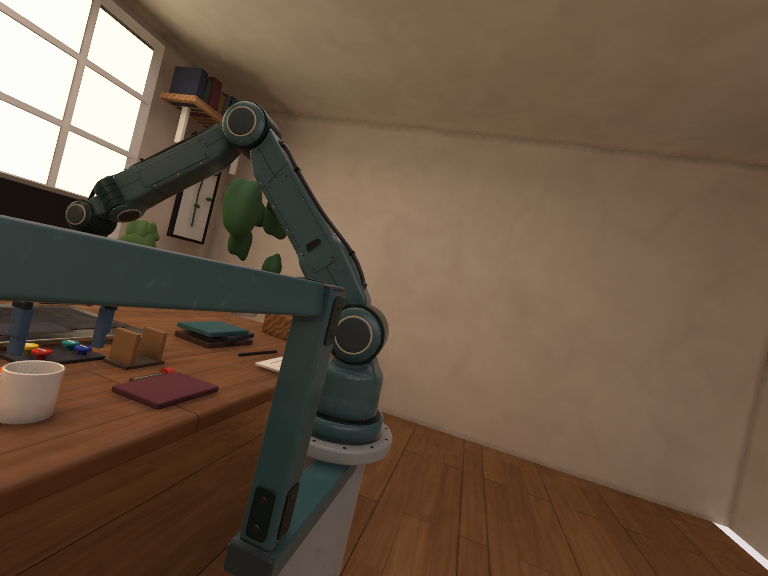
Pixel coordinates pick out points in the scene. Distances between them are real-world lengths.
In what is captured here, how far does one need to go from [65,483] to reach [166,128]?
3.485 m

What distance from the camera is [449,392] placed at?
126.17 inches

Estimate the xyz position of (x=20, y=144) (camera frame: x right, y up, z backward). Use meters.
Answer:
(-2.244, 0.886, -2.138)

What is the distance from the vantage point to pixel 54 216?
1366 millimetres

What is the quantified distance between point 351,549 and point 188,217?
321.9 cm

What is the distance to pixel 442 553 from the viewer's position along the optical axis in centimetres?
162.6

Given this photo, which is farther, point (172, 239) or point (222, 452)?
point (172, 239)

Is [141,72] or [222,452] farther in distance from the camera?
[141,72]

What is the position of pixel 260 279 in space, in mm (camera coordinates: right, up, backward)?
(-80, 5, -224)

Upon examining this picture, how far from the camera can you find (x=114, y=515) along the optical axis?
139.8cm

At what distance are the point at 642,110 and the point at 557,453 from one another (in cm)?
273.2

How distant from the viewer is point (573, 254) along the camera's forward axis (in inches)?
119.24

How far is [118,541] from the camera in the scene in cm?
128.6

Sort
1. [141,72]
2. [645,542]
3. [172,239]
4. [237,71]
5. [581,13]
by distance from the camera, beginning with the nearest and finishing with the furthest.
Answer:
1. [581,13]
2. [645,542]
3. [141,72]
4. [237,71]
5. [172,239]

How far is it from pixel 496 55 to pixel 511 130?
939mm

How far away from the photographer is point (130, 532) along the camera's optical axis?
133.6 cm

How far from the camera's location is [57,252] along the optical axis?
12.9 cm

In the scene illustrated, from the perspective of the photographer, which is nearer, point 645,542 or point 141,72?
point 645,542

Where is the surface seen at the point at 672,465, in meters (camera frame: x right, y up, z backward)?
(2.287, -1.407, -2.745)

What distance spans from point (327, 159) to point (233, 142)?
3.367 metres

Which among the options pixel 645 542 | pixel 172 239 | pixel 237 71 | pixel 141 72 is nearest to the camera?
pixel 645 542

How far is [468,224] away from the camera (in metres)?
3.270

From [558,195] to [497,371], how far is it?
1666mm
